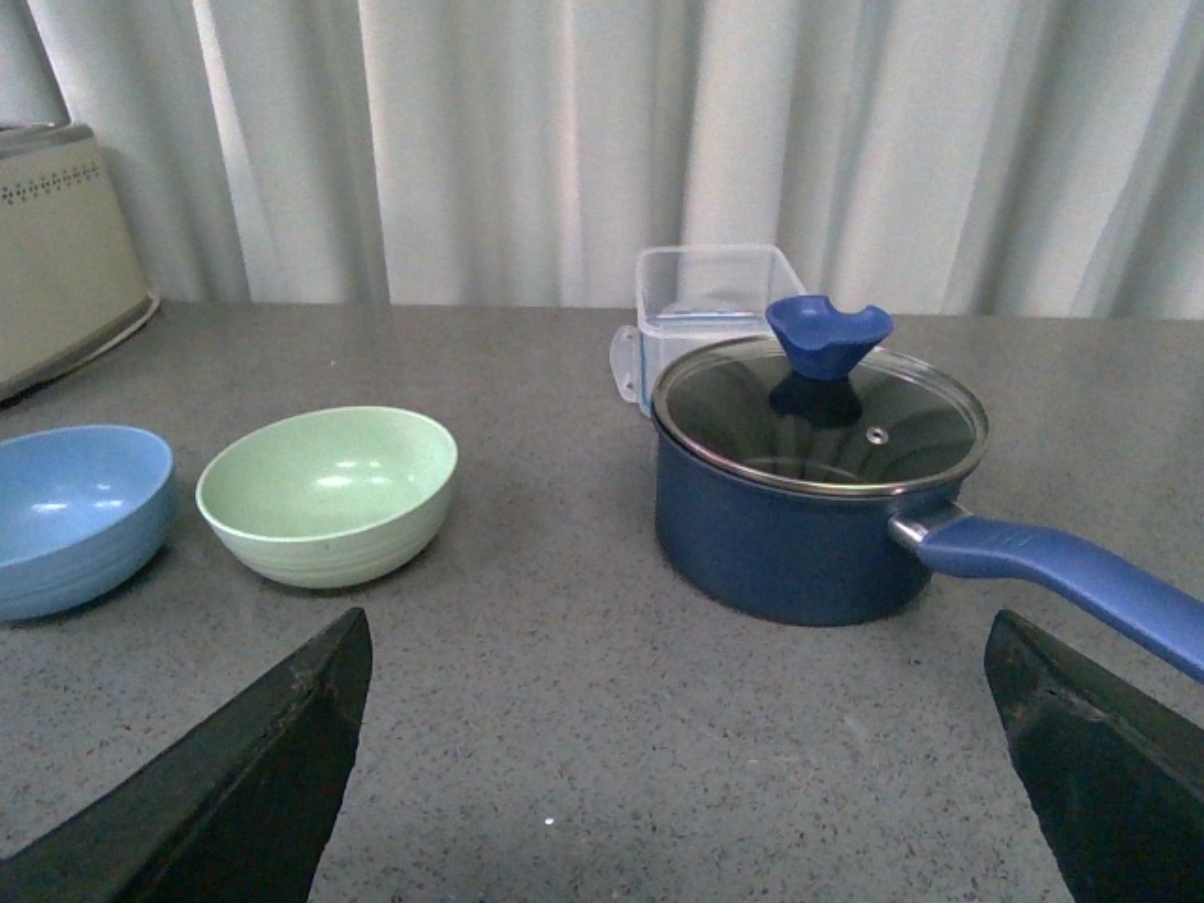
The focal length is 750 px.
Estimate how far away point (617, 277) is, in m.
0.748
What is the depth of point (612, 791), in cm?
29.4
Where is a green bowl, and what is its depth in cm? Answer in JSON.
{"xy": [324, 499], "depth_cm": 44.7}
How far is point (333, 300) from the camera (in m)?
0.778
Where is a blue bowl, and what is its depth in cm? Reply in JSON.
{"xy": [85, 490], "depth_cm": 43.7}
